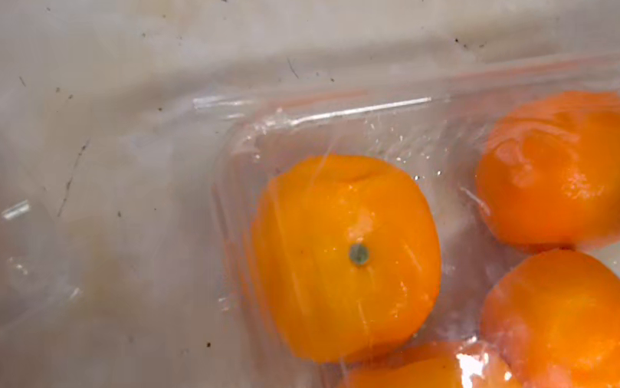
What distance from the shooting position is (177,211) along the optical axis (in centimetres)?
22.5

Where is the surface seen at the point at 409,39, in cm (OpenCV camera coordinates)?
(5.2, -7.1, 26.8)

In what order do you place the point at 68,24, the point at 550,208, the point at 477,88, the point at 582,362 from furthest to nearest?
the point at 477,88
the point at 68,24
the point at 550,208
the point at 582,362

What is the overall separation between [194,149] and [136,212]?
0.034 metres

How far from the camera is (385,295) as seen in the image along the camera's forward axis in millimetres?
173

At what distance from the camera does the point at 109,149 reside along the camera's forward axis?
0.227 meters

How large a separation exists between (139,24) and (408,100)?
0.399ft

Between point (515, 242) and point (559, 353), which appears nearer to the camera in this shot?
point (559, 353)

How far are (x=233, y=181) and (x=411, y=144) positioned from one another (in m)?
0.085

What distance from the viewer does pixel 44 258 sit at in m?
0.211

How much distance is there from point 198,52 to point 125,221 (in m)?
0.077

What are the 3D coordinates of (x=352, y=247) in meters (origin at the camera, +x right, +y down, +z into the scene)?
(0.016, 0.017, 0.173)

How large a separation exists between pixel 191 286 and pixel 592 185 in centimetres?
16.4

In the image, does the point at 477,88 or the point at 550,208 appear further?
the point at 477,88

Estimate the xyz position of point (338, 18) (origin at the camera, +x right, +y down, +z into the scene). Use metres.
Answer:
(0.017, -0.077, 0.264)

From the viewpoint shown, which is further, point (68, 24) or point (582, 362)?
point (68, 24)

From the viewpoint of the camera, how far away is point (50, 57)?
0.234 metres

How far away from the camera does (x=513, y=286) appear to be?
7.53 inches

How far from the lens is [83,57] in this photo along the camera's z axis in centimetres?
23.6

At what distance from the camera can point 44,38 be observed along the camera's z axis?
236mm

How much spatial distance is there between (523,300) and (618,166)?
64 mm

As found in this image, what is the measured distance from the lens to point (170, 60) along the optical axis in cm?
24.3

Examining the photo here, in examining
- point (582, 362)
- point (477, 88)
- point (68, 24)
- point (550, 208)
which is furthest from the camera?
point (477, 88)
